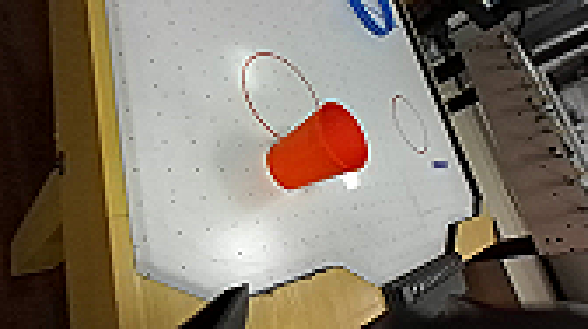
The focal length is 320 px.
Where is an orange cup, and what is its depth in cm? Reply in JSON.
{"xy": [320, 152], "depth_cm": 27.9}
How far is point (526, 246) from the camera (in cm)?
173.9
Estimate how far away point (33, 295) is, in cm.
74.5
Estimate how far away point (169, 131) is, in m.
0.271
